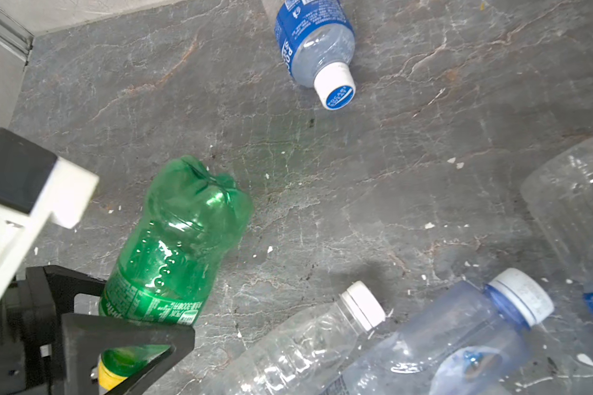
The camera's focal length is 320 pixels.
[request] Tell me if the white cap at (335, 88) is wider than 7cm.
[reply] no
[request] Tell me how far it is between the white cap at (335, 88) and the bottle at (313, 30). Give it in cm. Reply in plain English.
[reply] Best guess: 4.6cm.
